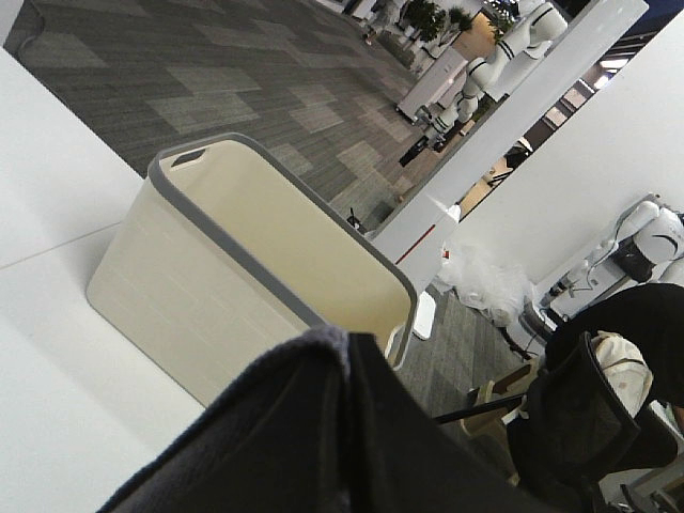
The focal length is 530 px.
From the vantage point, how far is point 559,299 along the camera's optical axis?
358.0 centimetres

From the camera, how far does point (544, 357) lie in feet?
7.869

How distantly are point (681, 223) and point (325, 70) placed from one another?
12.558 feet

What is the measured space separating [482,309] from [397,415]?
365.6 centimetres

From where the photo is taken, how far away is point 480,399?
2.511 m

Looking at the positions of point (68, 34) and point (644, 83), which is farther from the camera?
point (644, 83)

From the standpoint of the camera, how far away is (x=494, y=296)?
3.546 meters

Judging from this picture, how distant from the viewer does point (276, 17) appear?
19.890ft

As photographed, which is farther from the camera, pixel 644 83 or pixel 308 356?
pixel 644 83

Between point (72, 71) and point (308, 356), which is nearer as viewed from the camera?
point (308, 356)

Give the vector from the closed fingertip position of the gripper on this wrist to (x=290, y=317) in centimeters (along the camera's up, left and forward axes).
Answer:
(-5.8, 5.2, 43.7)

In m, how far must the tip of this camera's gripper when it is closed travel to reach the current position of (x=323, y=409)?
0.037

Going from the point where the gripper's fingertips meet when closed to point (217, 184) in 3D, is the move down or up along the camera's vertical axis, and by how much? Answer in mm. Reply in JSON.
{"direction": "up", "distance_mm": 104}

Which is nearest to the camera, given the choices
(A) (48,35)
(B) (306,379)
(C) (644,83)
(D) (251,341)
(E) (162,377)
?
(B) (306,379)

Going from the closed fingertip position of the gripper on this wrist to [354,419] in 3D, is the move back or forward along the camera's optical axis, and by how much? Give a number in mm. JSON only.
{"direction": "back", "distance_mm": 27}

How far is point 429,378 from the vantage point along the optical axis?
256.6cm

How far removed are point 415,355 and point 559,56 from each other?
1499 mm

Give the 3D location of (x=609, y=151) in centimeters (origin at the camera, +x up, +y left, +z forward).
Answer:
(52.8, -173.6, 342.2)

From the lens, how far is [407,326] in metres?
0.691

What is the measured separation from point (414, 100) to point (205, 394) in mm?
6773

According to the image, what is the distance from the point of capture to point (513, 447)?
1.825 m

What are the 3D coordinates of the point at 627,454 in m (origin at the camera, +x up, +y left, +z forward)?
(-0.658, -0.856, 1.581)

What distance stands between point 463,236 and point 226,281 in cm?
344.9

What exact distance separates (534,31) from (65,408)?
1.805 meters

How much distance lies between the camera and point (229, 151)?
761 millimetres

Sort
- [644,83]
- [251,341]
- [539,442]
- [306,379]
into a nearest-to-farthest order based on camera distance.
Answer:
[306,379] < [251,341] < [539,442] < [644,83]

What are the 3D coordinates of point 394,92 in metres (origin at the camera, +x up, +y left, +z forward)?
(1.922, -0.753, 7.207)
